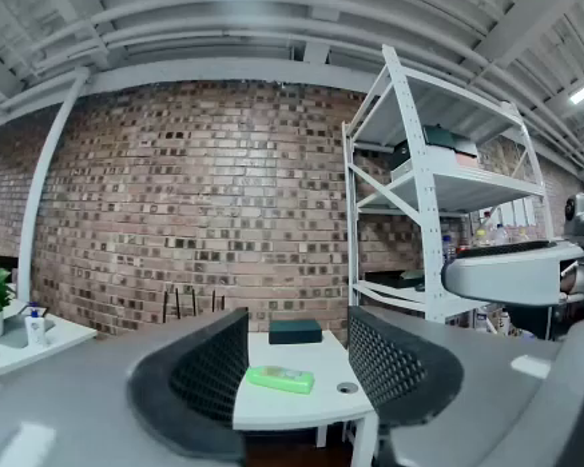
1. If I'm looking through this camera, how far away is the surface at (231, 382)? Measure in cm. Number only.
9.8
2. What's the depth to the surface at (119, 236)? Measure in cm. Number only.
96.3
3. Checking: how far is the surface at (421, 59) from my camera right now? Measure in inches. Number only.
43.9
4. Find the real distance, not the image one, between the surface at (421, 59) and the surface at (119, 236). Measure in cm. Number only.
252.8
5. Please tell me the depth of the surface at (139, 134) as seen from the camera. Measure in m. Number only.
1.036
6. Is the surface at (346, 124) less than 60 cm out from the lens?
No
